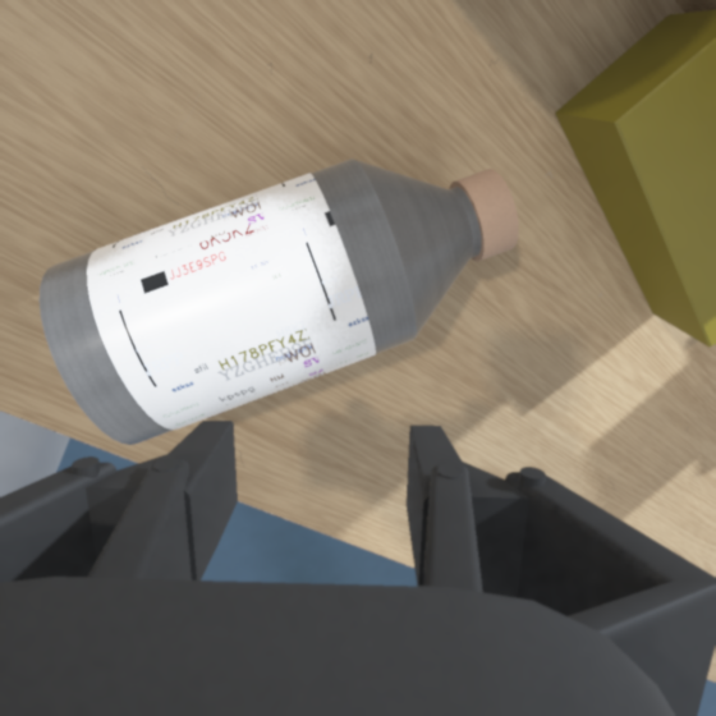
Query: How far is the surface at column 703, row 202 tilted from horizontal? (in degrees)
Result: 0
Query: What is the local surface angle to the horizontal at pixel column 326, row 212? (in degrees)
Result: 53
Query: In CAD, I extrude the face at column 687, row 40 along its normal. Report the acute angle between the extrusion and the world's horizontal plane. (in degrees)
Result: 0
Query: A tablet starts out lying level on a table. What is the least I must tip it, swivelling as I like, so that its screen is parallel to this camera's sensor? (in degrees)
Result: 33
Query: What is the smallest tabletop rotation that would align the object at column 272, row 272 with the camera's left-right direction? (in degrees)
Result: 16
